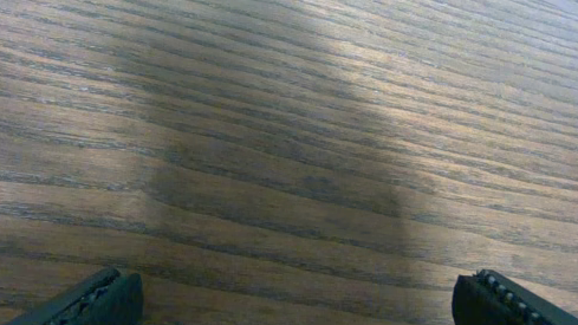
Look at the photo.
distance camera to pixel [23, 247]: 4 inches
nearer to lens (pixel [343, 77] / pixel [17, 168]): Pixel [17, 168]
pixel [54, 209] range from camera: 4 inches
